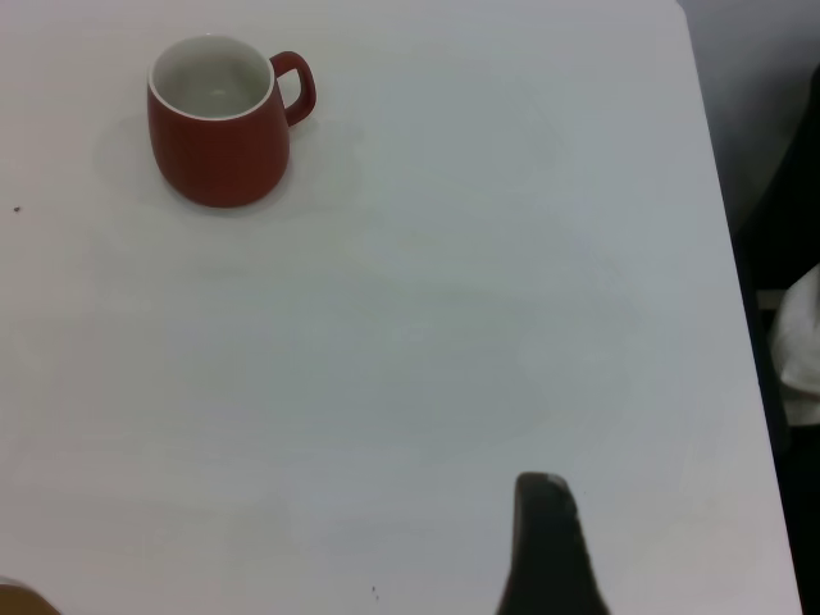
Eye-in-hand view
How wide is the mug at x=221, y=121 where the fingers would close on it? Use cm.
Roughly 9.4 cm
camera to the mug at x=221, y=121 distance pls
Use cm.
Roughly 47.9 cm
